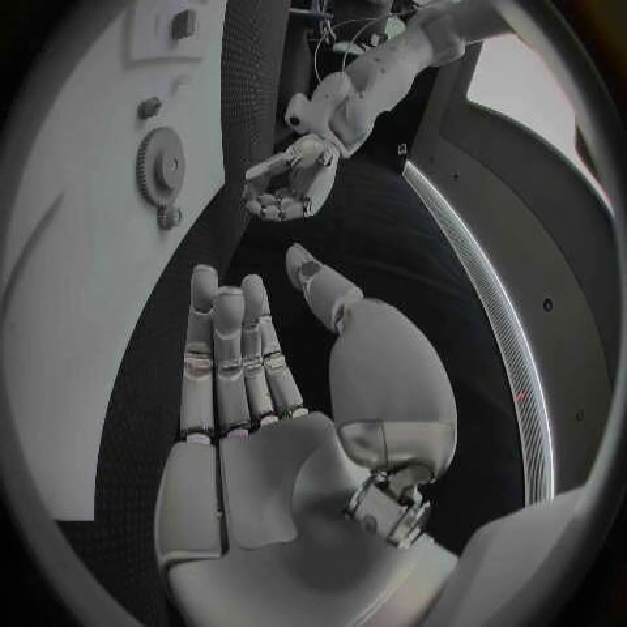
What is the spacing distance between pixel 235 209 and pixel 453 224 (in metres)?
1.991

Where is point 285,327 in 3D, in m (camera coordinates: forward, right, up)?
(0.684, -0.092, -0.045)

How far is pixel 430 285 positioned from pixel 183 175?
127.5cm

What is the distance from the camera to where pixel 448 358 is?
0.764 metres

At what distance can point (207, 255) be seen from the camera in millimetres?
254

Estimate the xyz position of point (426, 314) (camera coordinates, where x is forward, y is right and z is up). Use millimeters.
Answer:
(872, 673, -6)

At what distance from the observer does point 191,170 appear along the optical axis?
0.158 metres

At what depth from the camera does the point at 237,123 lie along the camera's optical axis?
23.6cm

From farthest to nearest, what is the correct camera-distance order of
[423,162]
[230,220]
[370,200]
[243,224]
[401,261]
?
1. [423,162]
2. [370,200]
3. [401,261]
4. [243,224]
5. [230,220]

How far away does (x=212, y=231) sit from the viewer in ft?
0.840

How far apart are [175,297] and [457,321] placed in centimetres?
135.4

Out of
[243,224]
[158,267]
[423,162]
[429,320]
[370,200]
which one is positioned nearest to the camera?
[158,267]

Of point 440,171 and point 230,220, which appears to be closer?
point 230,220

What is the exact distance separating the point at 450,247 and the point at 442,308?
2.787ft

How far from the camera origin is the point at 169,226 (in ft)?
0.435

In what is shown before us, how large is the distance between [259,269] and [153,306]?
676mm

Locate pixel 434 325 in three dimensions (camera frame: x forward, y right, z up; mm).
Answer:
(845, 710, -59)

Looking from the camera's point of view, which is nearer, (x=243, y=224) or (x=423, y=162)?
(x=243, y=224)

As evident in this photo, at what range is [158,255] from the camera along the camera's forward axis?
0.138 m

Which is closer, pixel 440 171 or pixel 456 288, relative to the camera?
pixel 456 288

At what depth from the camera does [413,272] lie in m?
1.011

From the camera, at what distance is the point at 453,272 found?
116.1 centimetres

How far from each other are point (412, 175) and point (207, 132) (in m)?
2.635
